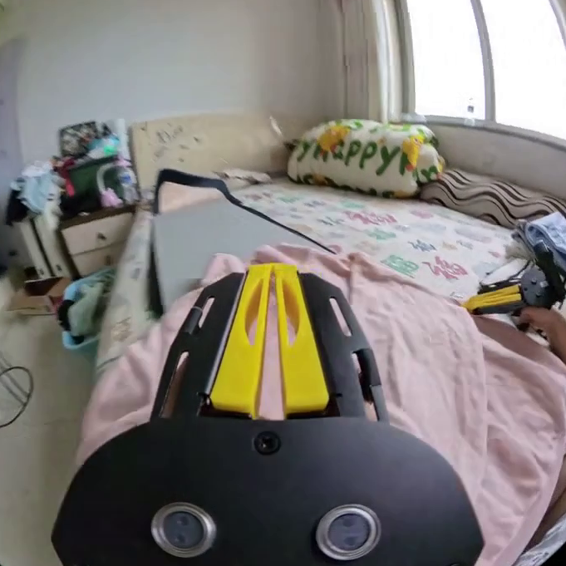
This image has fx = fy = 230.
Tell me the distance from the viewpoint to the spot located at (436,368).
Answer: 0.28 m
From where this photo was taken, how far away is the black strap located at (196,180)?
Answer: 1.34 m
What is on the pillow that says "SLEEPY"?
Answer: The pillow doesn't say "SLEEPY"; the word printed on it is "HAPPY".
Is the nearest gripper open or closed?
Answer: Nearly closed
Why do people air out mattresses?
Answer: Airing out a mattress lets moisture escape and helps keep it fresh.
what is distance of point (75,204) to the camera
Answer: 1.14 m
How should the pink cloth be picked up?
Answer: Pinch a loose fold or edge and lift slowly so it doesn't snag or drag other things along.
